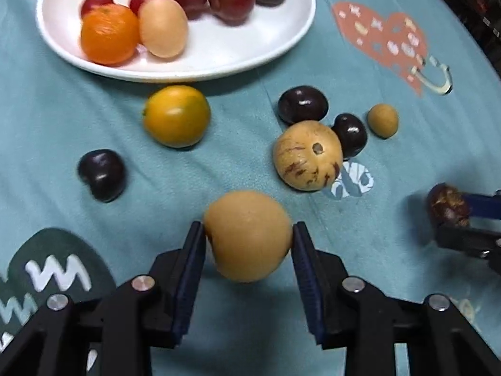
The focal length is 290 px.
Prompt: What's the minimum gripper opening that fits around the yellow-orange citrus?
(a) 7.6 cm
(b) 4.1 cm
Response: (b)

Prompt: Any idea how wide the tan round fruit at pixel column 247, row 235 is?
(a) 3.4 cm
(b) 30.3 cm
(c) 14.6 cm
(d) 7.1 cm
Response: (a)

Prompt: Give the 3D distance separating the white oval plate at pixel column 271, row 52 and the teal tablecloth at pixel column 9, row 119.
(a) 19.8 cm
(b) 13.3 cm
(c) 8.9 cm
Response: (a)

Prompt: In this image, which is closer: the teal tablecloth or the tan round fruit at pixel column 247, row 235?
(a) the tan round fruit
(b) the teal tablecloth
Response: (a)

